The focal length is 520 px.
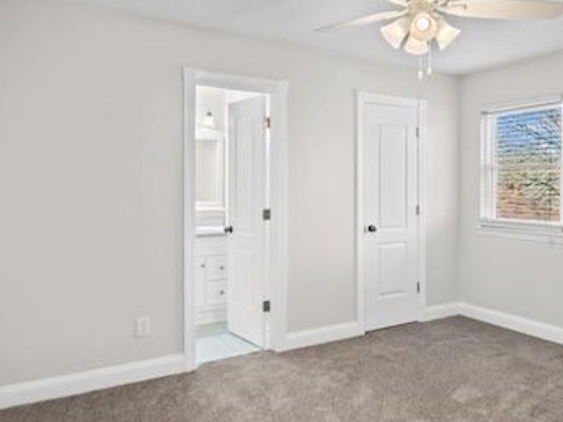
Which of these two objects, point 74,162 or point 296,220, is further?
point 296,220

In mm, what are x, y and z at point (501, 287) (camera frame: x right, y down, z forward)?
(2087, 725, 4685)

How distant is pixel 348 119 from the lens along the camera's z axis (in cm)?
448

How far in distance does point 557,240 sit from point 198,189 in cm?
354

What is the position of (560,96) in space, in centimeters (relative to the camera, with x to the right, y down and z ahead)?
(236, -97, 405)

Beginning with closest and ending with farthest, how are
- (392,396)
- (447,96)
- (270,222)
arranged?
(392,396) < (270,222) < (447,96)

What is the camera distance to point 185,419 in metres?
3.10

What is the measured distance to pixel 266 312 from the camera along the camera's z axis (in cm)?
431

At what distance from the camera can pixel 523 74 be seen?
4.38m

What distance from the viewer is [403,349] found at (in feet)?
13.6

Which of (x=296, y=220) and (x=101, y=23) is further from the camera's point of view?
(x=296, y=220)

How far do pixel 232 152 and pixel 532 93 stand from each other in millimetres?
2745

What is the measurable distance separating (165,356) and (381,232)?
2101mm

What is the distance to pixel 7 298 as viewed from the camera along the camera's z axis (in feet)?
11.0

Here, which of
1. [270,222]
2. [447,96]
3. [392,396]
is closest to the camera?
[392,396]

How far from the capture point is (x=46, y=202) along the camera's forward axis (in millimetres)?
3427

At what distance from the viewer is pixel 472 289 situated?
5022mm

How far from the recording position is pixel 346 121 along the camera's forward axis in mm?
4470

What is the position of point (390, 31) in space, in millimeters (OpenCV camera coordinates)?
(579, -947, 2623)

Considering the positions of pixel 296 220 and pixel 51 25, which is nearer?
pixel 51 25

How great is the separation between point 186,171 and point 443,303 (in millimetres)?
2909

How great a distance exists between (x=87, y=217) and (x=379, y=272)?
250 centimetres

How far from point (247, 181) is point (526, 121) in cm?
259
